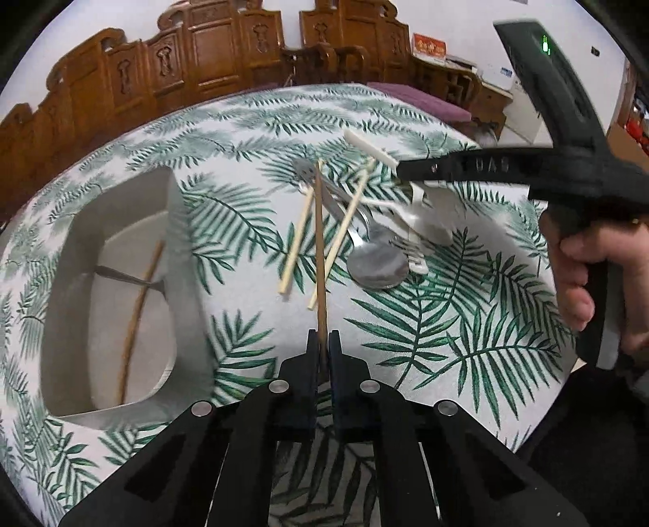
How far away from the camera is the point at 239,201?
0.751 feet

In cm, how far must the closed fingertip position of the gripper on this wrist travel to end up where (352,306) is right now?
4.3

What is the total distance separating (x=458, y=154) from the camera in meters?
0.108

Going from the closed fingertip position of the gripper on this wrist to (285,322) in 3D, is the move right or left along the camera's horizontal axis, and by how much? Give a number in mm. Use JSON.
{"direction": "left", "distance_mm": 25}

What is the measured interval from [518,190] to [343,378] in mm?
396

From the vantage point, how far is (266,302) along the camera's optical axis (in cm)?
16.6

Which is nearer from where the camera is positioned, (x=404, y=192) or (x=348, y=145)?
(x=404, y=192)

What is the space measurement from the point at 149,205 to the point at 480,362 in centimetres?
32.6

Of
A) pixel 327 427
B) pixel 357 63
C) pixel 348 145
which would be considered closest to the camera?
pixel 327 427

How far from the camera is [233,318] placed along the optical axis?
0.158 meters

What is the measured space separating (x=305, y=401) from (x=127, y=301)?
17.6 centimetres

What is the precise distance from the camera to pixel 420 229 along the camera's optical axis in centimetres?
20.9

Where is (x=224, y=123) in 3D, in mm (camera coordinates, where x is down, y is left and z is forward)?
(-282, 183, 372)

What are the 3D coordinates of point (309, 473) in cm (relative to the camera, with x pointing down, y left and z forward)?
(10.8, 0.8, 10.4)

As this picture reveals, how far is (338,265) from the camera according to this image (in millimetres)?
186

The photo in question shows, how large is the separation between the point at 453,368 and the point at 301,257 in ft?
0.447

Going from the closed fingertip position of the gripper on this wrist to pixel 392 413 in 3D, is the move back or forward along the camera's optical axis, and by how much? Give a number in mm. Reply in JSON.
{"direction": "back", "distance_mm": 65}

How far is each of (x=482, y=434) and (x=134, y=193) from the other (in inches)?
11.85

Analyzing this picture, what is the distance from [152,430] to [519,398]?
252 mm

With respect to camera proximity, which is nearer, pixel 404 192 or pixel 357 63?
pixel 404 192

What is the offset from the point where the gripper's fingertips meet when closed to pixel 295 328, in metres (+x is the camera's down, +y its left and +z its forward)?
(-0.001, 0.018, 0.026)

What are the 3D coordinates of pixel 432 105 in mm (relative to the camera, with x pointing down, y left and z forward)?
(-731, -465, 811)

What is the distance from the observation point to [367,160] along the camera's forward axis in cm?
28.3

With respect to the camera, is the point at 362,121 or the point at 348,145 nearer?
the point at 348,145

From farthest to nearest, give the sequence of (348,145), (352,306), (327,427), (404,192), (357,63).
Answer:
(357,63) → (348,145) → (404,192) → (352,306) → (327,427)

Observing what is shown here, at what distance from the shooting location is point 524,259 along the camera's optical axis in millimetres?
201

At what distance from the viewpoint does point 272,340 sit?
151 mm
